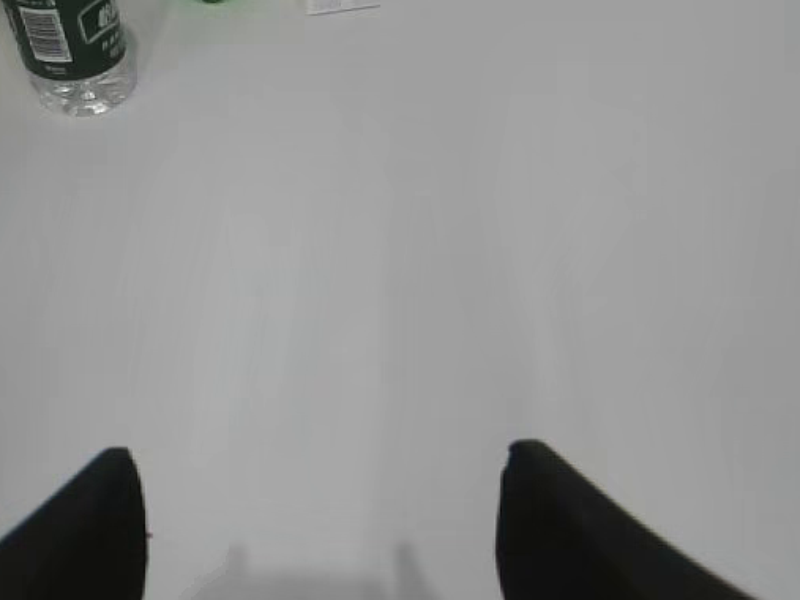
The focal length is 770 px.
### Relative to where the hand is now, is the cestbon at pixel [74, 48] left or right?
left

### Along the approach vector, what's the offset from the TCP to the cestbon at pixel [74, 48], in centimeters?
30.6

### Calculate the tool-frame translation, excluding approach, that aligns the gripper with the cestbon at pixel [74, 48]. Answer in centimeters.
11.5 to the left, 4.7 up

